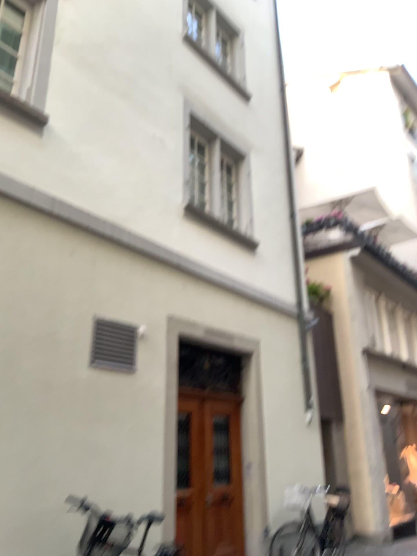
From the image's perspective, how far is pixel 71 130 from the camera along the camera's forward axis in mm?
4957

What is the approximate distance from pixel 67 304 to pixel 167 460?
78.2 inches

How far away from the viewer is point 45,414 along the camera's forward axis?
397cm

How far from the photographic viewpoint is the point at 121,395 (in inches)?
184

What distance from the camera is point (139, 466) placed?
4656 mm

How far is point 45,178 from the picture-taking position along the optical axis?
454 centimetres

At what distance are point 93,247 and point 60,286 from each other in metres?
0.62

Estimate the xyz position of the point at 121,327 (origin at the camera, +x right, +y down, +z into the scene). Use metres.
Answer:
(-0.91, 0.54, 4.89)

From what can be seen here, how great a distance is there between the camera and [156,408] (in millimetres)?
4992

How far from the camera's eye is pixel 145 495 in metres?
4.66

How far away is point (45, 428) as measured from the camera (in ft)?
12.9

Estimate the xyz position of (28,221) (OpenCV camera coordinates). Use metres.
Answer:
(-1.65, -0.50, 4.27)

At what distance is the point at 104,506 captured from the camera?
4.21 metres

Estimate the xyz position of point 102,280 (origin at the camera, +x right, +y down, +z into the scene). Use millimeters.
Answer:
(-1103, 38, 4824)
